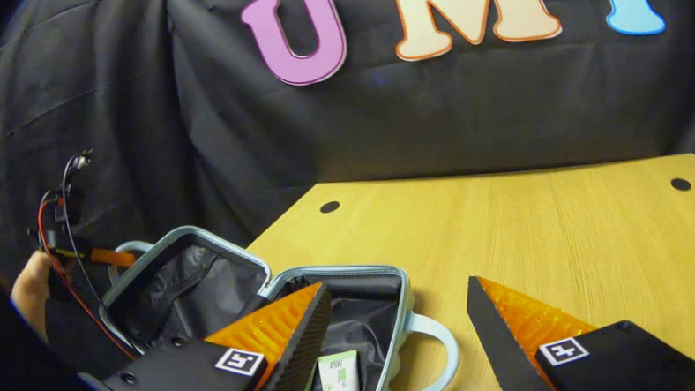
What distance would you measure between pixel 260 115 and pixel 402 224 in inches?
20.39

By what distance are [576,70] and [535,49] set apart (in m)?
0.11

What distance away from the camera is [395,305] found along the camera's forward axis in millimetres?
389

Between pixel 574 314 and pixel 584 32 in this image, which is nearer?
pixel 574 314

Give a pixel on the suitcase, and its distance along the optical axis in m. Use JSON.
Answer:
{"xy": [349, 335], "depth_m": 0.368}

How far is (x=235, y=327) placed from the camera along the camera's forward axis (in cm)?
10.7

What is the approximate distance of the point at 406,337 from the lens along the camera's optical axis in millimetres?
314

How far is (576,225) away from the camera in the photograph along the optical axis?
1.265 feet

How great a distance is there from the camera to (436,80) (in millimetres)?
530

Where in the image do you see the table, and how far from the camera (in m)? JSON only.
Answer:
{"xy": [579, 238], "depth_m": 0.359}

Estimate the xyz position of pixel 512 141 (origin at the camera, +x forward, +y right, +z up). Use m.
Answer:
(0.545, 0.370, 0.132)

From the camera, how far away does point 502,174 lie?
0.61 meters

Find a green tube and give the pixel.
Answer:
[307, 389]

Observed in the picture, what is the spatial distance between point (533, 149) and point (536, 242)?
0.892 feet

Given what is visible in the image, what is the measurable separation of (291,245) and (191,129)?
61.0 centimetres

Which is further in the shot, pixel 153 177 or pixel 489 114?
pixel 153 177

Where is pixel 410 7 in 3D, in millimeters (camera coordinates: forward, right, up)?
(451, 114, 440)

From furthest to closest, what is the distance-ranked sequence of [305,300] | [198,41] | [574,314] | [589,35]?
[198,41] → [589,35] → [574,314] → [305,300]

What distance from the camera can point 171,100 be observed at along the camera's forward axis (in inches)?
30.10

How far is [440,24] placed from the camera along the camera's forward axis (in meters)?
0.45
